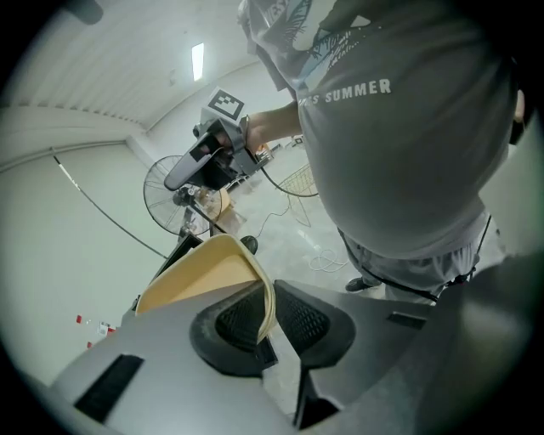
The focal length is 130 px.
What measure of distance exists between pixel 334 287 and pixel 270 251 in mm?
784

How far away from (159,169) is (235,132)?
3.660ft

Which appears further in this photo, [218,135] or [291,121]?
[291,121]

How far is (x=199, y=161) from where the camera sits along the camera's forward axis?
163 millimetres

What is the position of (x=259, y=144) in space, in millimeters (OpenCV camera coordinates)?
(-22, -142, 222)

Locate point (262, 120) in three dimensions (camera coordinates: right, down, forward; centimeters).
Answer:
(-1.8, -18.8, 20.9)

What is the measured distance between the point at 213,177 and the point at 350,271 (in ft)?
3.75

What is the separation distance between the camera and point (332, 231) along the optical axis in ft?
4.00

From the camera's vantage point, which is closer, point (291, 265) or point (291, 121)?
point (291, 121)

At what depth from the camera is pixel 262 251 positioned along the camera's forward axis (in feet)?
4.99

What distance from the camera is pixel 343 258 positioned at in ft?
3.29

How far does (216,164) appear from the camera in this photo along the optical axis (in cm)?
20.8

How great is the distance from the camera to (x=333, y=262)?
3.369 ft

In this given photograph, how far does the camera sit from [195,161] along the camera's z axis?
0.530 ft

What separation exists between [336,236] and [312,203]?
577 millimetres

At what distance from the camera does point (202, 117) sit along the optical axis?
0.564 ft

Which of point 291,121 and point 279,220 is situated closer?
point 291,121

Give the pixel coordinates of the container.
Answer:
(205, 272)
